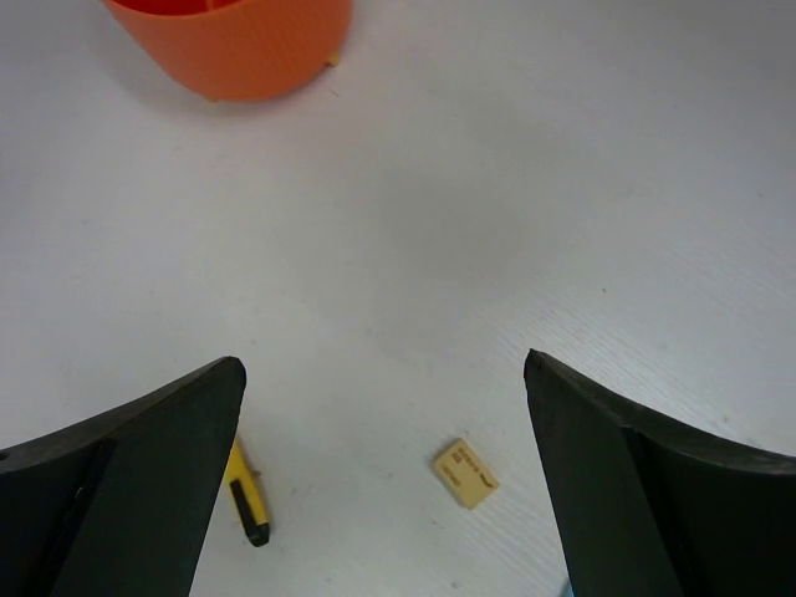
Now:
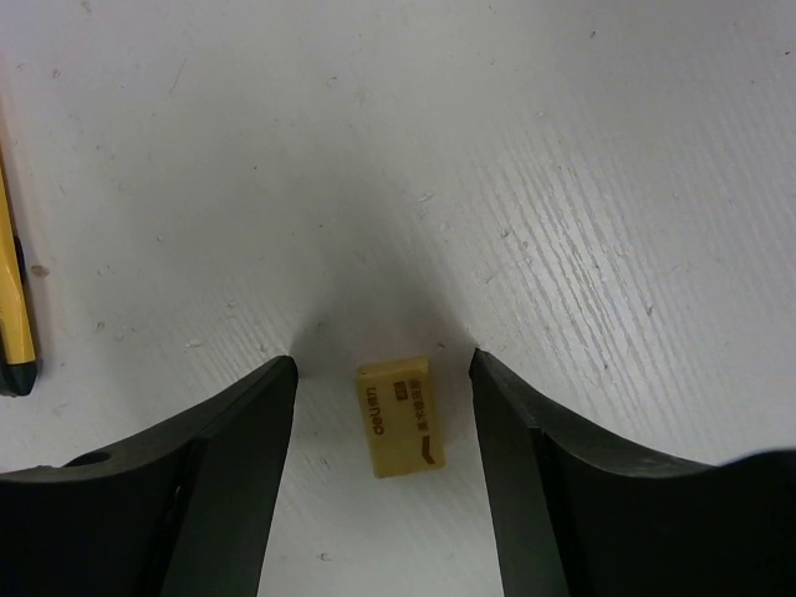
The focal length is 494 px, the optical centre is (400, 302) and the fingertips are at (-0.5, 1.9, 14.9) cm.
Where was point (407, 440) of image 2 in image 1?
[474, 483]
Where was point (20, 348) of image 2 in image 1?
[261, 515]
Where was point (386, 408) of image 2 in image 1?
[454, 470]
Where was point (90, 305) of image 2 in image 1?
[286, 481]
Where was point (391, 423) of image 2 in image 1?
[461, 477]
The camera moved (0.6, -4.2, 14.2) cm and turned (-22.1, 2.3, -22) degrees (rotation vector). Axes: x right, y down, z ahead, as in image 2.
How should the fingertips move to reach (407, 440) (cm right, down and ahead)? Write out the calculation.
Match in image 1: (474, 483)
Lens distortion: small
With the camera's turn undone = (474, 483) rotated by (22.1, -2.3, 22) degrees = (417, 299)
Disparity in y = 299 − 440 = -141 px
Pixels from centre = 299 − 302 = -3 px
Depth = (focal length × move down − pixels from centre × move ahead) / disparity = (494 × (-4.2) − (-3) × 14.2) / (-141) = (-2074.8 − (-42.6)) / (-141) = -2032.2 / (-141) = 14.4 cm
Right of the camera = (x − centre x) × depth / focal length = (407 − 400) × 14.4 / 494 = 0.2 cm
Down from the camera = (y − centre y) × depth / focal length = (440 − 302) × 14.4 / 494 = 4.0 cm
Offset = (right, down, depth) − fingertips = (0.2, 4.0, 14.4) − (-0.5, 1.9, 14.9) = (0.7, 2.1, -0.5) cm
Would closing now pinch that exact spot? yes
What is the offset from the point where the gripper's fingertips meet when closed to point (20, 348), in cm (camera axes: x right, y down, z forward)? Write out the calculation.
Match in image 1: (261, 515)
Lens distortion: small
With the camera's turn undone = (261, 515) rotated by (22.1, -2.3, 22) degrees = (218, 252)
Disparity in x = 218 − 20 = 198 px
Pixels from centre = 218 − 400 = -182 px
Depth = (focal length × move right − pixels from centre × move ahead) / disparity = (494 × 0.6 − (-182) × 14.2) / 198 = (296.4 − (-2584.4)) / 198 = 2880.8 / 198 = 14.5 cm
Right of the camera ≈ -11.3 cm
Down from the camera ≈ 1.4 cm
Offset = (right, down, depth) − fingertips = (-11.3, 1.4, 14.5) − (-0.5, 1.9, 14.9) = (-10.8, -0.5, -0.4) cm
Would closing now pinch that exact spot? no
